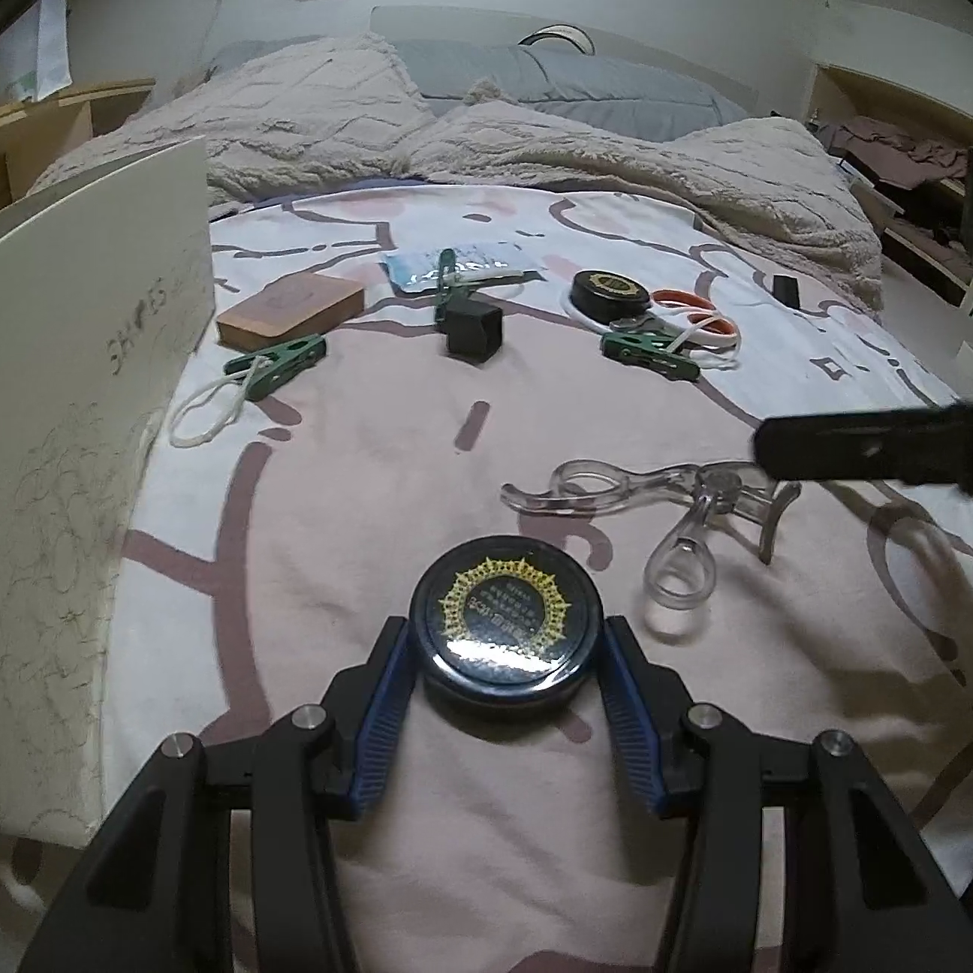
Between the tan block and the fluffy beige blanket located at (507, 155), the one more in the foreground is the tan block.
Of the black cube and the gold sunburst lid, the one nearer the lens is the gold sunburst lid.
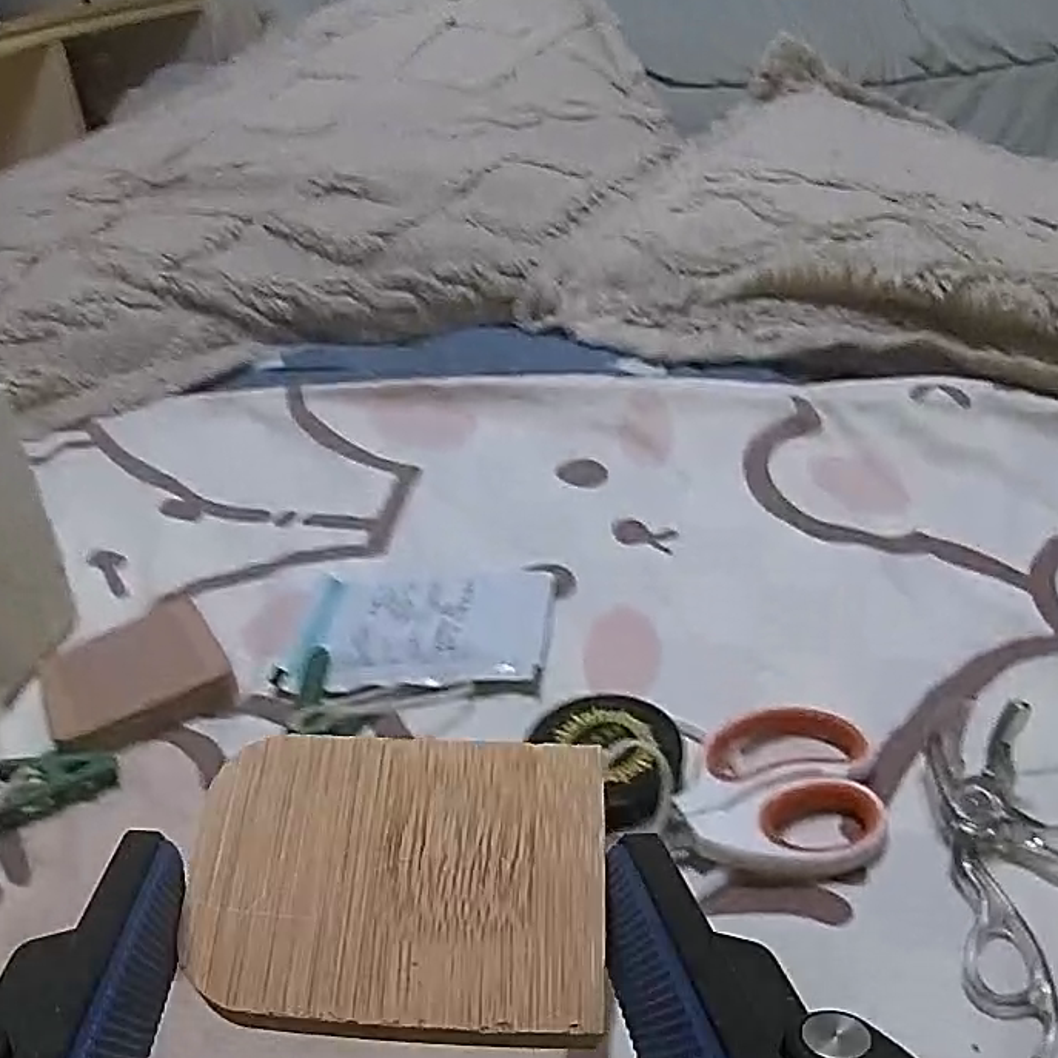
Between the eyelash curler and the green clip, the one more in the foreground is the eyelash curler.
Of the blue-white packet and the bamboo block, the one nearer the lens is the bamboo block.
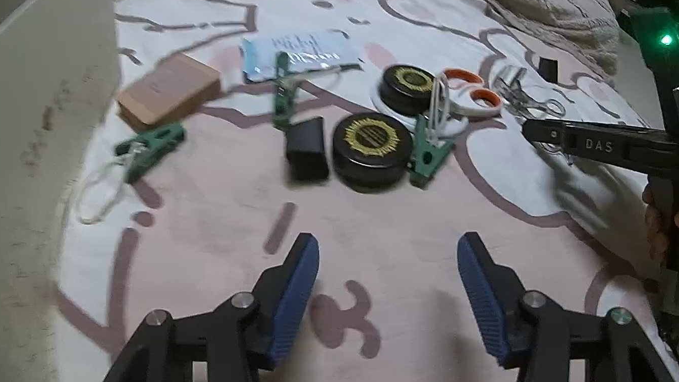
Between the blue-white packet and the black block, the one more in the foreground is the black block.
